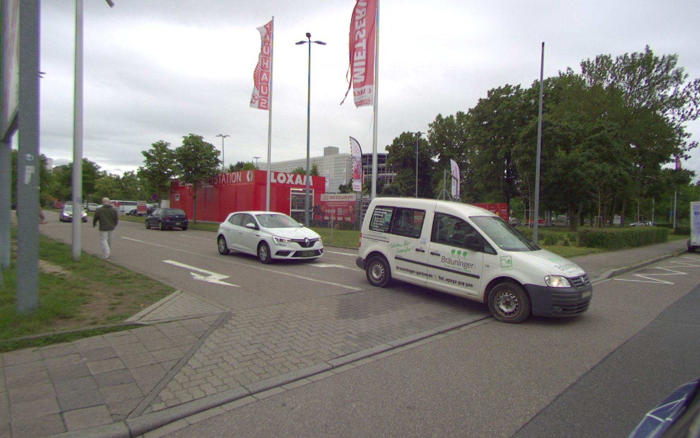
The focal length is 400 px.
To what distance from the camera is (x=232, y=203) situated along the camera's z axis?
2761 centimetres

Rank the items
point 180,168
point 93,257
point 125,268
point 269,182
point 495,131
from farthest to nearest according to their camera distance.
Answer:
1. point 495,131
2. point 180,168
3. point 269,182
4. point 93,257
5. point 125,268

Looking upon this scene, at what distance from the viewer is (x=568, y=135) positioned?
38.6 m

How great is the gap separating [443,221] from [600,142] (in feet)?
122

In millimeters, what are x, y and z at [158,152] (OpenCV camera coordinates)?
(-16457, -5479, 33873)

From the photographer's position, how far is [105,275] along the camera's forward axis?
8.40 metres

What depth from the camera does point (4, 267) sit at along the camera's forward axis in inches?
299

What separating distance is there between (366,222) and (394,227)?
734 millimetres

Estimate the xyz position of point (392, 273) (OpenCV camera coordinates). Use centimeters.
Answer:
(83, 102, 788)

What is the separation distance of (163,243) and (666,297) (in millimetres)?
17073

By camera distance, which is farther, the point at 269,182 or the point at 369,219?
the point at 269,182

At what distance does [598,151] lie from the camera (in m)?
37.2

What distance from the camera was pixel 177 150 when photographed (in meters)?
29.3

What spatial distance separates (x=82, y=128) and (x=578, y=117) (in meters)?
45.0

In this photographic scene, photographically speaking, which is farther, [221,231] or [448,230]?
[221,231]

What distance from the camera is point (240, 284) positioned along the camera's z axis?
818 cm

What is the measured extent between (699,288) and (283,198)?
21929mm

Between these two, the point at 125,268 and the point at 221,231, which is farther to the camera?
the point at 221,231

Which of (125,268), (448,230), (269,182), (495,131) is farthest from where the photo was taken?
(495,131)

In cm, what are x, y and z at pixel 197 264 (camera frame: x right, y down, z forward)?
(-425, 122, 1108)

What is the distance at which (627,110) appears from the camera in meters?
39.2

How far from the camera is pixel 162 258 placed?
12.2 metres

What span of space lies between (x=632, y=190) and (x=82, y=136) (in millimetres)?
52782
